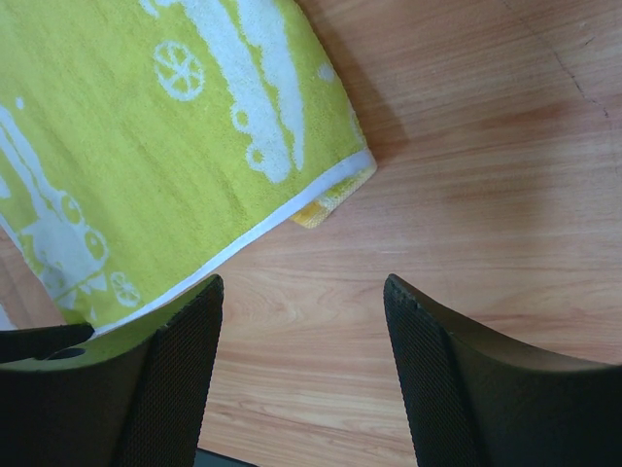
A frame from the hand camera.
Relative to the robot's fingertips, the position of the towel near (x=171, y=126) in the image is higher.
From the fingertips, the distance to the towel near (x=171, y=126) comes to 14.6 cm.
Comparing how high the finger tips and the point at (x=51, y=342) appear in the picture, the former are higher.
